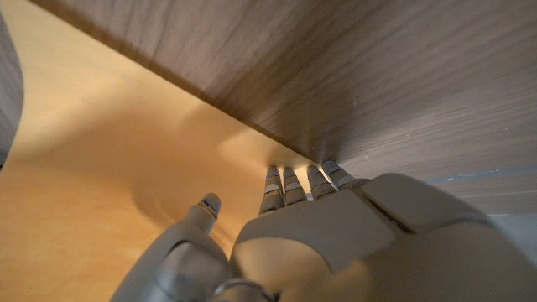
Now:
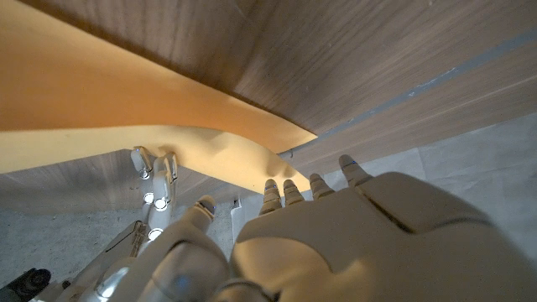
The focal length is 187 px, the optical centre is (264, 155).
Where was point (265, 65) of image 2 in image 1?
[342, 137]
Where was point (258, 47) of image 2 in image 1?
[345, 126]
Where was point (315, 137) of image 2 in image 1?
hidden
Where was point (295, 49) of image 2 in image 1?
[374, 134]
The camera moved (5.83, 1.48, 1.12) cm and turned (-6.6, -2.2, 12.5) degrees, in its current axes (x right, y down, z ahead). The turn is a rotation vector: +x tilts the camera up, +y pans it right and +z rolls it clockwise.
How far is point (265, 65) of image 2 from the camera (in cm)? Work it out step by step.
Match in image 1: (342, 137)
Lens distortion: small, but non-square pixels can throw off triangulation
Depth by eye ≈ 12.6 cm
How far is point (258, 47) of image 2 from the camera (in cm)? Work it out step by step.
Match in image 1: (345, 126)
Lens distortion: small, but non-square pixels can throw off triangulation
Depth by eye ≈ 11.3 cm
